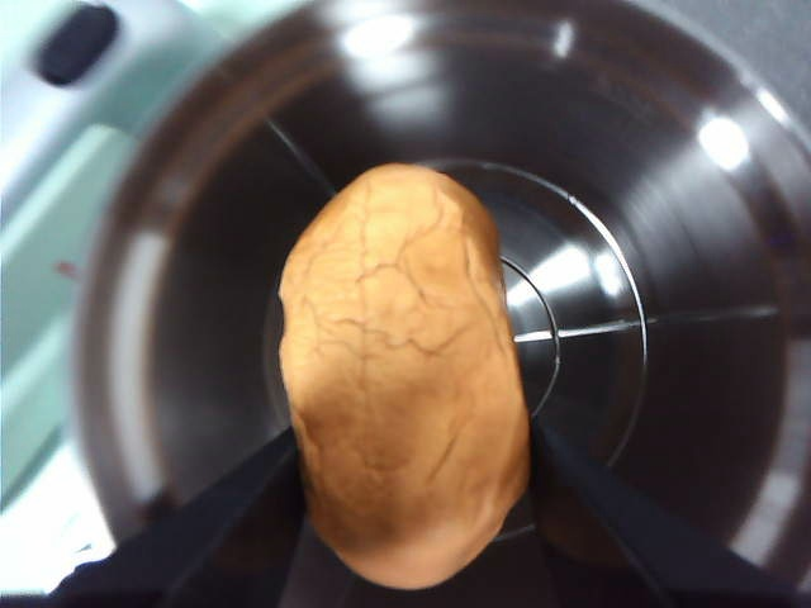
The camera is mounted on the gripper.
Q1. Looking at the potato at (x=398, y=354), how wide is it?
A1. Around 4.4 centimeters across.

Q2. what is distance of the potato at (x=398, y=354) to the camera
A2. It's 10.4 centimeters away.

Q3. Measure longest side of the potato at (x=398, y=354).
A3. Approximately 8.4 centimeters.

